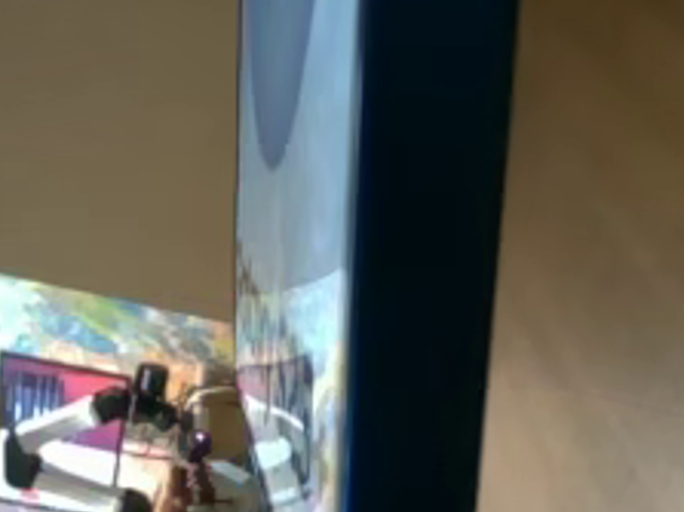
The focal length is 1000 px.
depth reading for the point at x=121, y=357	110.6 inches.
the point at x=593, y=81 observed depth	24.4 inches.
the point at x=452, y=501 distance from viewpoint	1.9 inches.
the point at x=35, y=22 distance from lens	31.5 inches.
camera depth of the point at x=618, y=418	19.7 inches.
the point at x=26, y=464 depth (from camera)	103.3 inches.
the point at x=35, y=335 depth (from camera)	108.9 inches.
